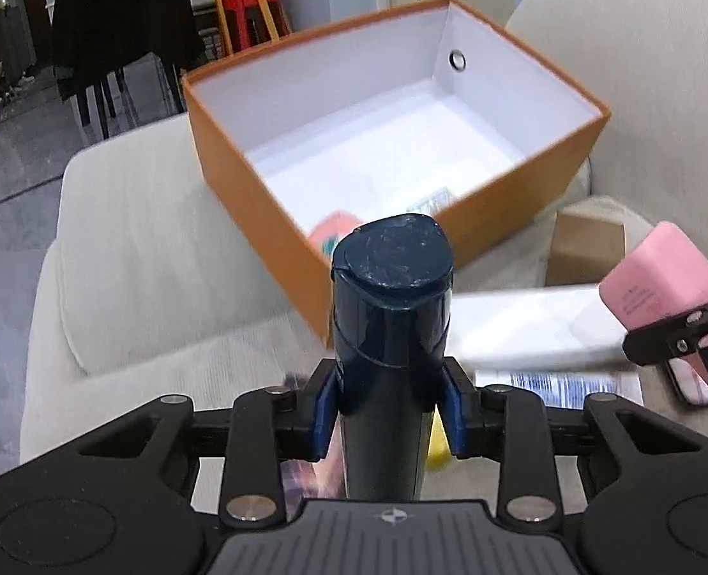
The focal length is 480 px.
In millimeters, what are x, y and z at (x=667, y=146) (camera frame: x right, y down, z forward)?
(306, -135, 377)

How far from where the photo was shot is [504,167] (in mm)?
425

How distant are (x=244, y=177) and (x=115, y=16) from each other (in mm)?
1786

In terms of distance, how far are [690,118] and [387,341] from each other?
427 millimetres

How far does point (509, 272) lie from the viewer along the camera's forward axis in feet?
1.201

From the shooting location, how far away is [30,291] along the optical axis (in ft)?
3.413

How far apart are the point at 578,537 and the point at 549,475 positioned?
15 mm

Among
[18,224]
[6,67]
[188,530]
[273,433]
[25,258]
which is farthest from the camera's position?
[6,67]

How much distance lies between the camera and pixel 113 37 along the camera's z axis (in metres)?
1.536

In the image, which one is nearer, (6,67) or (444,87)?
(444,87)

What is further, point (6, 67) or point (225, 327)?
point (6, 67)

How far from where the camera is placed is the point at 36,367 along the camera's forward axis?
36.5 cm

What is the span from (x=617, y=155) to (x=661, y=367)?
0.907ft

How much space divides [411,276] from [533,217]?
0.343 meters

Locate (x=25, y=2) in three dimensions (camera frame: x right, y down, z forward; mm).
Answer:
(-3680, -2946, 3512)

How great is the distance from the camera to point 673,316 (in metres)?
0.159

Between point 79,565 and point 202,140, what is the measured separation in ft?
1.092

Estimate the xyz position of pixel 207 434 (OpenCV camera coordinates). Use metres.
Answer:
(-0.031, 0.031, 0.092)

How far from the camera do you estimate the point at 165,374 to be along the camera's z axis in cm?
32.8

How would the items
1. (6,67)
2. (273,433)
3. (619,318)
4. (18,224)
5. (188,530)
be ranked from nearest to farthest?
1. (188,530)
2. (273,433)
3. (619,318)
4. (18,224)
5. (6,67)

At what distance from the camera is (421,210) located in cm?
39.1

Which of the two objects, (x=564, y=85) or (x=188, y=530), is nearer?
(x=188, y=530)

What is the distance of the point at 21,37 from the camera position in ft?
11.347
